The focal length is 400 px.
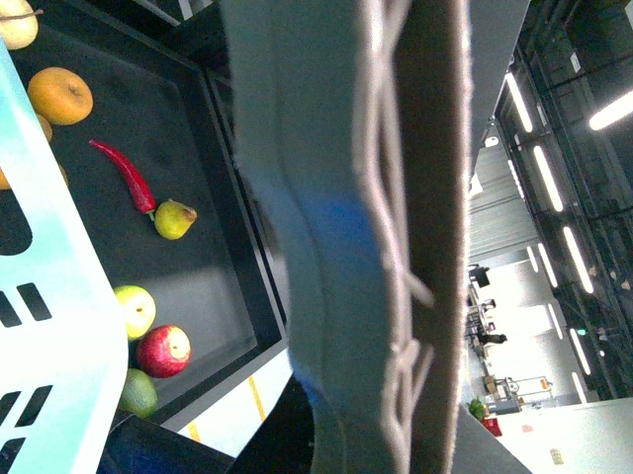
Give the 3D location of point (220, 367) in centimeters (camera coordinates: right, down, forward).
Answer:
(-19.2, 25.3, 78.8)

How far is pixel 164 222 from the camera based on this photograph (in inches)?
28.54

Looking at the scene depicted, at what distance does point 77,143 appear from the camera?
0.645 metres

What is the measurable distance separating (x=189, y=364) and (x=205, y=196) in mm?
398

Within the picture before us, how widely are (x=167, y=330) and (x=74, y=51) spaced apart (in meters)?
0.525

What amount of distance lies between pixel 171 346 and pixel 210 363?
0.164 m

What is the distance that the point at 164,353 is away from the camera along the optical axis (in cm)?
61.3

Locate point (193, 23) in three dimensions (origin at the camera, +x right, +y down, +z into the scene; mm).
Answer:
(-283, -504, 902)

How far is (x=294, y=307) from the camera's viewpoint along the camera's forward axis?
79 millimetres

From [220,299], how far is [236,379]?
190 mm

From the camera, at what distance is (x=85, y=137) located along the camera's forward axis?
2.175 feet

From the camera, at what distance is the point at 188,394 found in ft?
2.173

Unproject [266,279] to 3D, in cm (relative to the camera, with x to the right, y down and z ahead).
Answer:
(-12.0, 9.3, 95.3)

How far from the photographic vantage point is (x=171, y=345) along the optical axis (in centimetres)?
62.3

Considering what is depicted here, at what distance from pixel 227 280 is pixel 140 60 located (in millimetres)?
514

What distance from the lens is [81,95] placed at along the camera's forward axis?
0.599 metres

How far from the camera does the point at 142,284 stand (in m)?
0.680

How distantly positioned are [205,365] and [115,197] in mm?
352
